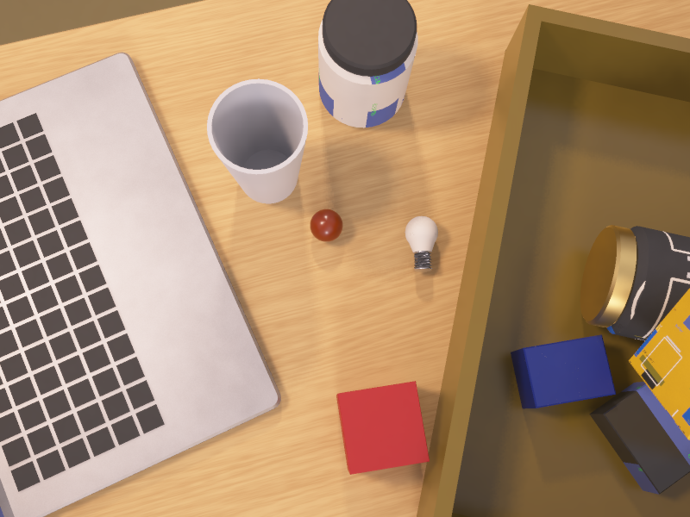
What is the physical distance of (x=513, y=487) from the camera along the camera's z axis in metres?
0.566

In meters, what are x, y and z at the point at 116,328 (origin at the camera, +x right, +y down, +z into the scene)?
(-0.169, 0.052, 0.571)

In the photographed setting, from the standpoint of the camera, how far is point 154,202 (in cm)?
59.2

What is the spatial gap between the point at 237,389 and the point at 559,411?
24.1 cm

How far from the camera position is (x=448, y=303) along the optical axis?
595 millimetres

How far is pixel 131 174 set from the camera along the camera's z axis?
0.596 meters

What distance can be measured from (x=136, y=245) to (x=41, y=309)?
84mm

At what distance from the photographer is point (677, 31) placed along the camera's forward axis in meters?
0.647

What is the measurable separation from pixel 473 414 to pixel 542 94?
26.5 cm

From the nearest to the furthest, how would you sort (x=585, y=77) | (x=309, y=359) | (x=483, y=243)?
(x=483, y=243) < (x=309, y=359) < (x=585, y=77)

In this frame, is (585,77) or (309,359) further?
(585,77)

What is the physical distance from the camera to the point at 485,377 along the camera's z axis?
0.582 meters

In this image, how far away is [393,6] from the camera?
1.725 feet

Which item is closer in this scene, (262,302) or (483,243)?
(483,243)

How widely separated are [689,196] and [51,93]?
51.3 cm

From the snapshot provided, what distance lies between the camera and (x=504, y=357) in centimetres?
58.5

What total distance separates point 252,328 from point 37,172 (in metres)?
0.205

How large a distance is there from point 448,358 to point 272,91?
23.2cm

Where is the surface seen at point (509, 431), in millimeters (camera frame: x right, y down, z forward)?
(122, 129, 574)

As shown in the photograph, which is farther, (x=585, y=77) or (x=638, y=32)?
(x=585, y=77)

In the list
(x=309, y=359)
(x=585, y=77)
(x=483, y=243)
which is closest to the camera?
(x=483, y=243)

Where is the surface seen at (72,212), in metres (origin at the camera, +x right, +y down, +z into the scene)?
(-0.208, -0.035, 0.588)

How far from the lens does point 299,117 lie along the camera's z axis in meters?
0.520
